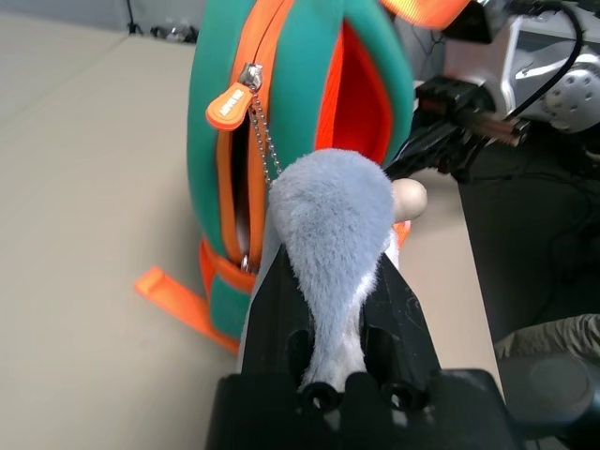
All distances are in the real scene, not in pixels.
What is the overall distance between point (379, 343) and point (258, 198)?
12.3 cm

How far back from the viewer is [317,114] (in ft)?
0.59

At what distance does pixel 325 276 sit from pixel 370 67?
14.5cm

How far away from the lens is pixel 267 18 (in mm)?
170

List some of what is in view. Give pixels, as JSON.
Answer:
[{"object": "thin chain", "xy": [267, 145]}]

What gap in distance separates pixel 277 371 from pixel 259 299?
0.070 ft

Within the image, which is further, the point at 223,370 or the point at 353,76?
the point at 223,370

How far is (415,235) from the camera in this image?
1.381 feet

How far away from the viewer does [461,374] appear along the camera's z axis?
0.07 metres

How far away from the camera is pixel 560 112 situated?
326 mm

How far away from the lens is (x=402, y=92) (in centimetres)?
20.7

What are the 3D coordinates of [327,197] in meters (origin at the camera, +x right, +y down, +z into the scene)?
(0.006, -0.008, 0.100)

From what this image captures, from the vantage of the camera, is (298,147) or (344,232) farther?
(298,147)

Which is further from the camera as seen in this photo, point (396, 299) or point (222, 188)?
point (222, 188)

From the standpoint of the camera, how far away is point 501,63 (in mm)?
267

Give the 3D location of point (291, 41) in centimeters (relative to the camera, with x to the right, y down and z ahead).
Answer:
(-0.6, -8.6, 17.0)

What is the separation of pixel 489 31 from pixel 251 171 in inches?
7.75

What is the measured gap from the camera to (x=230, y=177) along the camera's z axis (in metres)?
0.20
